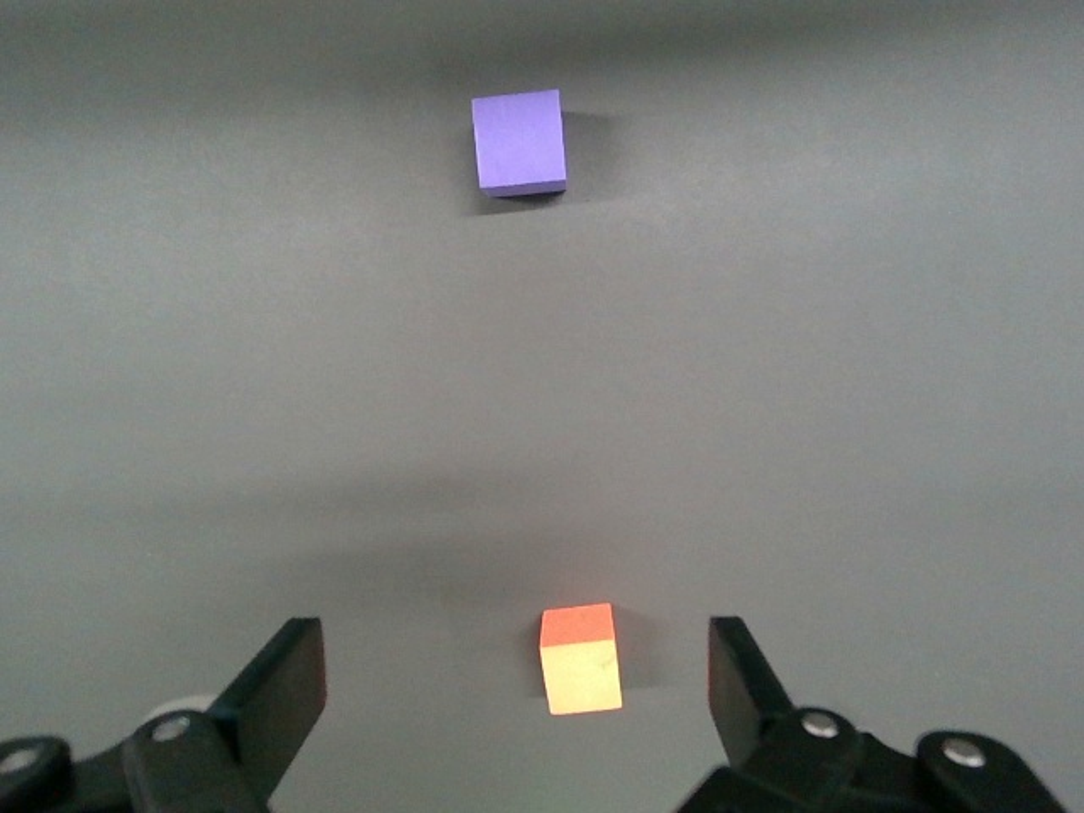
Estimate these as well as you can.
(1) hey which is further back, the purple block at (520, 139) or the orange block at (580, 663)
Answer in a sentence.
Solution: From the camera's viewpoint, the farther of the purple block at (520, 139) and the orange block at (580, 663) is the orange block.
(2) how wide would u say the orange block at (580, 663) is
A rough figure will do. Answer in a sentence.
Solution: In reality, the orange block at (580, 663) is 0.06 metres wide.
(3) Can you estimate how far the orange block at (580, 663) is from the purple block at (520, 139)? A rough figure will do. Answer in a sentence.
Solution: The straight-line distance between the purple block at (520, 139) and the orange block at (580, 663) is 0.40 metres.
